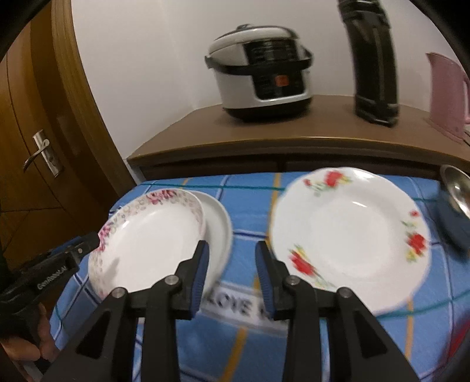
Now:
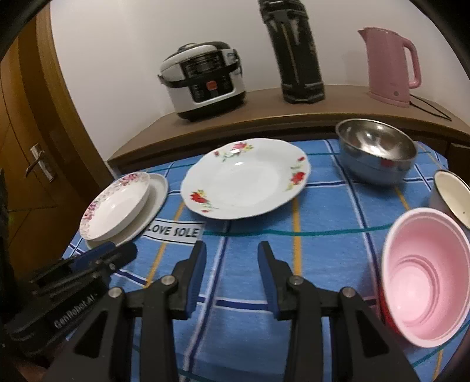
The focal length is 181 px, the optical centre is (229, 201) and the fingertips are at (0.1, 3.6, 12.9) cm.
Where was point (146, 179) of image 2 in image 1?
[194, 204]
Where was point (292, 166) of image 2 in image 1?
[404, 221]
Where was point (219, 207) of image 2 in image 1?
[333, 280]
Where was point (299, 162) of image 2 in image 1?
[413, 217]
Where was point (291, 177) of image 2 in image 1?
[407, 238]
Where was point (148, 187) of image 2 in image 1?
[203, 221]
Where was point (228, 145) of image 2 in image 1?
[320, 172]
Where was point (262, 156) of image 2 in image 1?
[364, 196]
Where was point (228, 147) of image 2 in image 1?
[321, 174]
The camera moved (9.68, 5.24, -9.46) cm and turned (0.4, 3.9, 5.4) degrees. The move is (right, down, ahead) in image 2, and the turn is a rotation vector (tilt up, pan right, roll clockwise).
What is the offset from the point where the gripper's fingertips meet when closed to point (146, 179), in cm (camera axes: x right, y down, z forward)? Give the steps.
In image 1: (194, 204)
Lens distortion: too large to triangulate
Depth ≈ 31.0 cm
Right of the camera ≈ -15.4 cm
Down from the camera ≈ -4.1 cm
From the fingertips = (right, down, depth) − fingertips = (-15.4, -4.1, 31.0) − (0.1, 3.6, 12.9) = (-15.5, -7.7, 18.1) cm
If I closed now, would that point be between the fingertips? no
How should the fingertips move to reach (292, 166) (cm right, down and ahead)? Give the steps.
In image 1: (404, 221)
Lens distortion: too large to triangulate
Depth ≈ 23.1 cm
Right of the camera ≈ 8.6 cm
Down from the camera ≈ -4.7 cm
From the fingertips = (right, down, depth) − fingertips = (8.6, -4.7, 23.1) − (0.1, 3.6, 12.9) = (8.5, -8.3, 10.2) cm
If I closed now, would that point be between the fingertips? no
